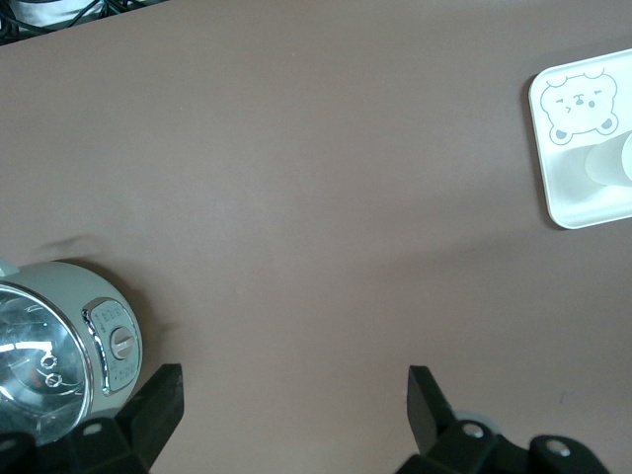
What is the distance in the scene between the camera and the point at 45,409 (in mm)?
526

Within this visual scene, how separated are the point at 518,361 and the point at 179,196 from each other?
1.803 feet

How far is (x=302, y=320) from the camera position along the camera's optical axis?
0.561 metres

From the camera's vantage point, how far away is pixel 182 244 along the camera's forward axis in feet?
1.830

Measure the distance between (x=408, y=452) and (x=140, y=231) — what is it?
517mm

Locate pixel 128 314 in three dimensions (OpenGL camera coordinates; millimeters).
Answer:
(-264, -101, -527)

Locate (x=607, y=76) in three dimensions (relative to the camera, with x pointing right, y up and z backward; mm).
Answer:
(391, 223, -514)

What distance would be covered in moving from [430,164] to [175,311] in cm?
42.7

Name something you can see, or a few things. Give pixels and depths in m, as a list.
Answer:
- tray (583,202): 0.529 m

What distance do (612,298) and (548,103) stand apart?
0.292m

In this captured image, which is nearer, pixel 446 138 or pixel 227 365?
pixel 446 138

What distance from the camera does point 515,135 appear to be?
528 mm

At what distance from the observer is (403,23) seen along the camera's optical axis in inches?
20.49

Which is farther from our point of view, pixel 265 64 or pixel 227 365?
pixel 227 365

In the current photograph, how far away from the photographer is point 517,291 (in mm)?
546

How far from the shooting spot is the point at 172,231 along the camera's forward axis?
0.557 metres

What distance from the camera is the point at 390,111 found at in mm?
531
